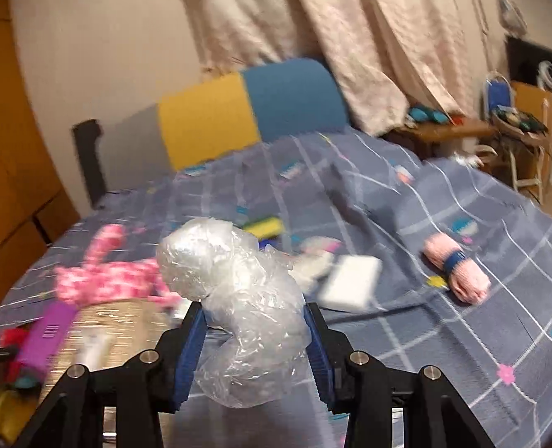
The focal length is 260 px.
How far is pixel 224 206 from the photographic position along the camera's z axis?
0.686 metres

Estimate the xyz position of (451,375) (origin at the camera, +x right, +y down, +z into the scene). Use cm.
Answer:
(18.7, 14.9, 18.1)

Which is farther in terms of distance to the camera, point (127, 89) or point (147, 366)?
point (127, 89)

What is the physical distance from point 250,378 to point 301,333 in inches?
1.20

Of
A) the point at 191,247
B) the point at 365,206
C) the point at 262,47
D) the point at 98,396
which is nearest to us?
the point at 98,396

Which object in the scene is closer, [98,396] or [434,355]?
[98,396]

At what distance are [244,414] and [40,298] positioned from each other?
27.09 inches

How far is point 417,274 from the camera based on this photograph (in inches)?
12.11

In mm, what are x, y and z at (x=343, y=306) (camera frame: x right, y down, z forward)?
(82, 96, 287)

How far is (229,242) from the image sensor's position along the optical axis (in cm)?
11.2

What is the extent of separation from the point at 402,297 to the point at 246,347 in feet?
0.829

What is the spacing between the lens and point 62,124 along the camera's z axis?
3.323ft

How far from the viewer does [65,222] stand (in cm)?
114.0

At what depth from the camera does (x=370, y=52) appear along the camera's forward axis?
879mm

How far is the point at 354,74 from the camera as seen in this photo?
871mm

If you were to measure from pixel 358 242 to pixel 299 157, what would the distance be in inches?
13.52

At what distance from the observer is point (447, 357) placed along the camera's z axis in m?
0.201
